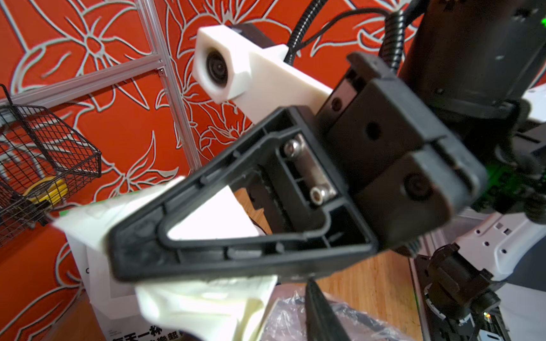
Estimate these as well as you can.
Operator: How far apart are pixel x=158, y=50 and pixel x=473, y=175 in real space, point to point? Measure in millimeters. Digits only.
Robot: 765
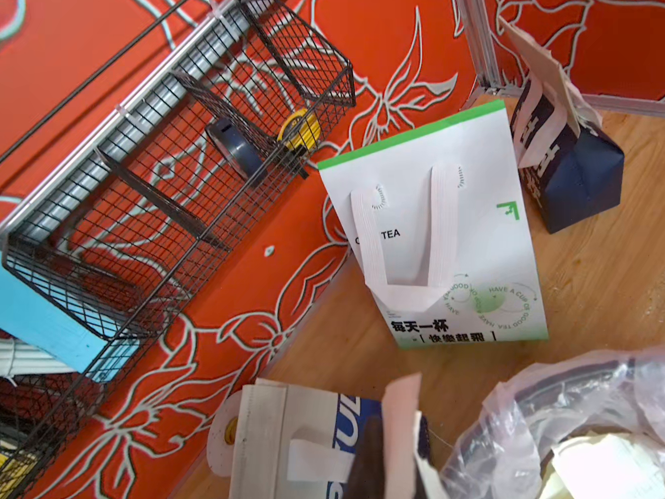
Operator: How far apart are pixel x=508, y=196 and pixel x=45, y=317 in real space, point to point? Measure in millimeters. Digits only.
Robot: 437
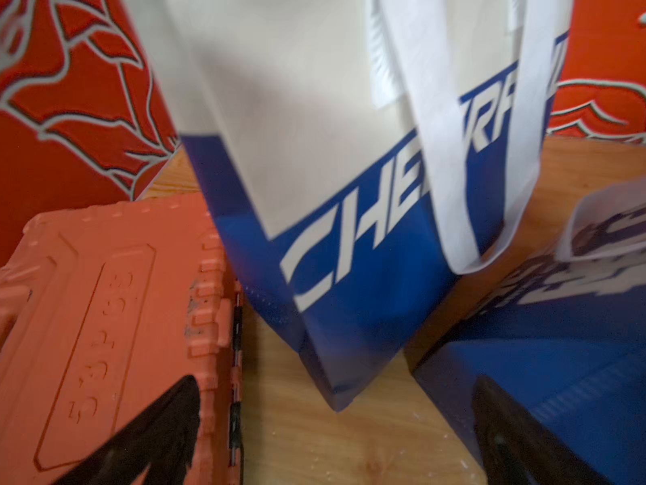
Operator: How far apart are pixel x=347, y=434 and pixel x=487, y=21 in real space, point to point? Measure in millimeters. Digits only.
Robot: 246
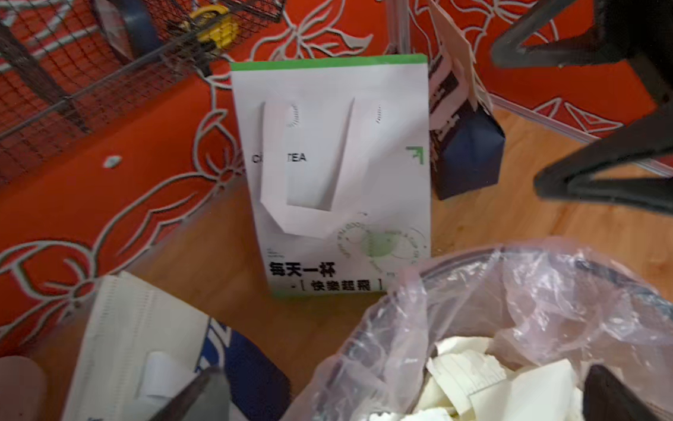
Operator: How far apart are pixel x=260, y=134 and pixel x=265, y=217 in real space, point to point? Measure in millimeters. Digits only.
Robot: 89
